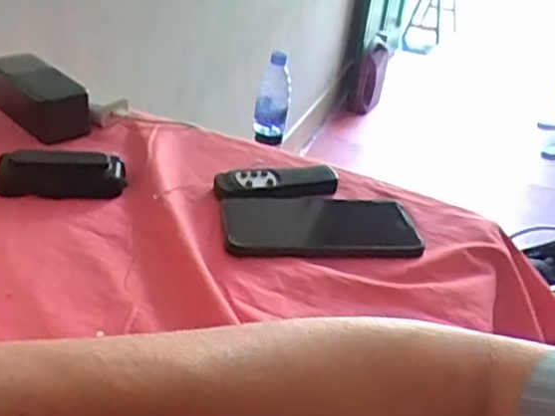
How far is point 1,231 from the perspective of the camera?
0.509 meters

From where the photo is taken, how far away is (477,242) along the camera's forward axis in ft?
1.866

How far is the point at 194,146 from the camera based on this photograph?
2.206 ft

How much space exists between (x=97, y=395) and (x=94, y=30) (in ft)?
2.780

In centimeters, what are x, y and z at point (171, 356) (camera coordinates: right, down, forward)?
(-4.2, 5.9, 26.1)

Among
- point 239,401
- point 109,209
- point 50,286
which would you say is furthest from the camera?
point 109,209

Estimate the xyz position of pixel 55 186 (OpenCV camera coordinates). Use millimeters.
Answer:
(-193, -19, 569)

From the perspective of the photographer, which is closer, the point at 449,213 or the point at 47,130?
the point at 449,213

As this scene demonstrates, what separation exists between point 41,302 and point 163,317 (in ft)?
0.282

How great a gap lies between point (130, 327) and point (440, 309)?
0.743 ft

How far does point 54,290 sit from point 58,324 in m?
0.034

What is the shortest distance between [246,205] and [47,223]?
16.2 cm

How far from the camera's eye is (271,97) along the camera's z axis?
129.5 cm

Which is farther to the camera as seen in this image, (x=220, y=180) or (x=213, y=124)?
(x=213, y=124)

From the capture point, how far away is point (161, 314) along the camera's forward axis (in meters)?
0.443

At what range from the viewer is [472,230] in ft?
1.928

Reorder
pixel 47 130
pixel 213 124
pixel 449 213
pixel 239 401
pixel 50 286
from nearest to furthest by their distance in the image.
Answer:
pixel 239 401 → pixel 50 286 → pixel 449 213 → pixel 47 130 → pixel 213 124

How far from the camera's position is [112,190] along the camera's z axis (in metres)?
0.578

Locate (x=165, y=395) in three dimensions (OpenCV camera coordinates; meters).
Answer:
(-0.042, 0.071, 0.248)

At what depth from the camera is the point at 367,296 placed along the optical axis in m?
0.496

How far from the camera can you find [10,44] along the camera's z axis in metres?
0.990

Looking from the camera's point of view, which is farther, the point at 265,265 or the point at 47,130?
the point at 47,130

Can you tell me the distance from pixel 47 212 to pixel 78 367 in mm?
326
